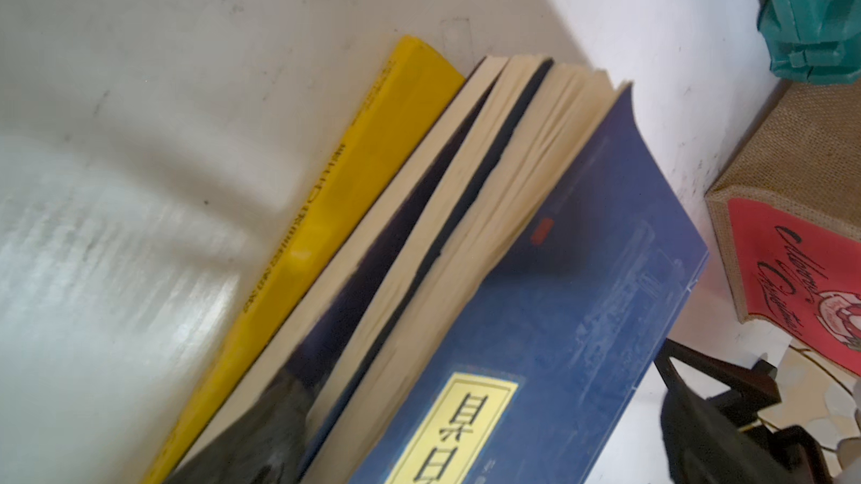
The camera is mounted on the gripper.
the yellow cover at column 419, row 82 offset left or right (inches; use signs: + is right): -0.8
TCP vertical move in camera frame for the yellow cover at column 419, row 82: up
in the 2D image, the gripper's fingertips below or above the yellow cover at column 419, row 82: below
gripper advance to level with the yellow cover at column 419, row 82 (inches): 2.2
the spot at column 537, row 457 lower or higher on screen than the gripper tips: lower
